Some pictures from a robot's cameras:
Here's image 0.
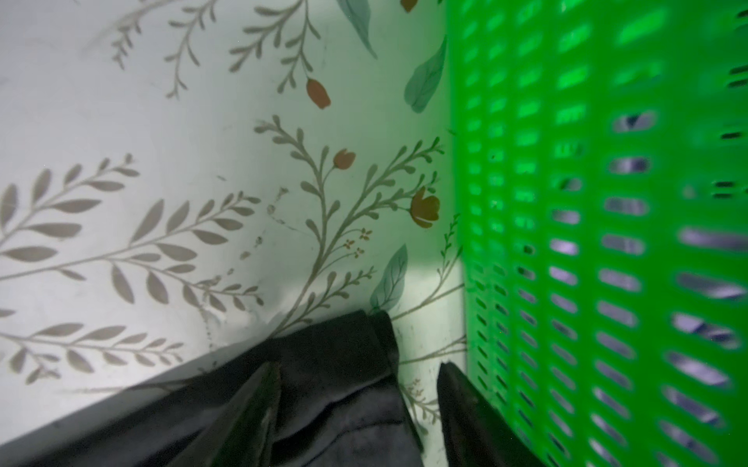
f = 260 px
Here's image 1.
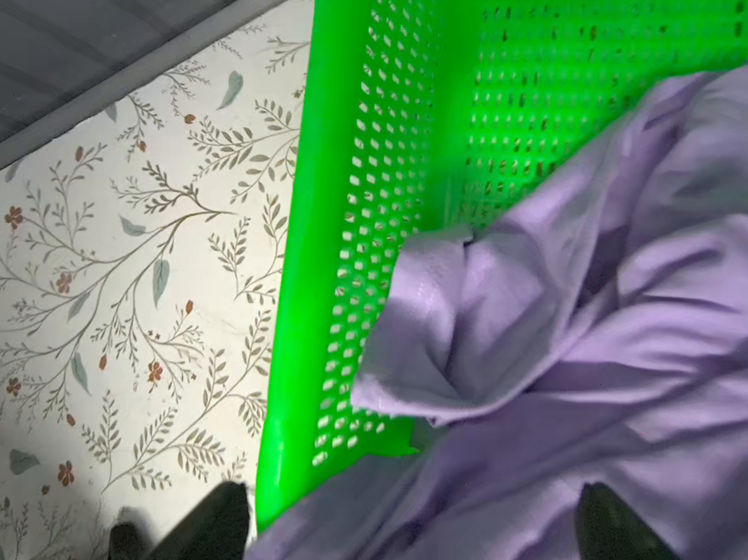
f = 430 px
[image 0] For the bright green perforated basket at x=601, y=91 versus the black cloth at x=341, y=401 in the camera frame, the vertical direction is up.
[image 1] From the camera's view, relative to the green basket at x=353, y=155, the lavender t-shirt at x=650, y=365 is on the right.
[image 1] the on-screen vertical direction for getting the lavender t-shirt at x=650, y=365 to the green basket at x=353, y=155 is up
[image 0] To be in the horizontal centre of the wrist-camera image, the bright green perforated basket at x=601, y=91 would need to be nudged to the left.
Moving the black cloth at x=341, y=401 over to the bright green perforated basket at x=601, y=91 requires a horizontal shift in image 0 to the right.
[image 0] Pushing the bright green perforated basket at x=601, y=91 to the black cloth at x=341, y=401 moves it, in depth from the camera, farther
